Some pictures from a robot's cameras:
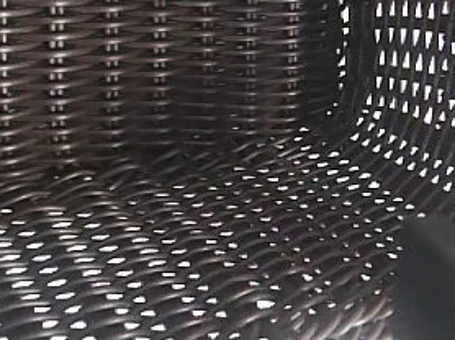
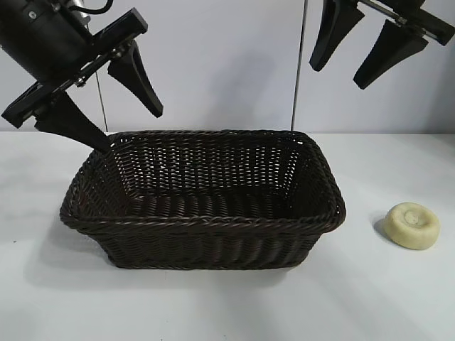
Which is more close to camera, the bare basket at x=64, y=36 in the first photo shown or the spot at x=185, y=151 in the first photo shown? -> the bare basket at x=64, y=36 in the first photo shown
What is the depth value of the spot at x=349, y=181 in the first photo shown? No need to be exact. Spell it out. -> thirty-four centimetres
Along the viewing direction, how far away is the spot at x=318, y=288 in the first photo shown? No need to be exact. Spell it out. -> twenty-seven centimetres
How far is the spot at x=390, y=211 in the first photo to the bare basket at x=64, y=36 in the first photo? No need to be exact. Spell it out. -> fourteen centimetres
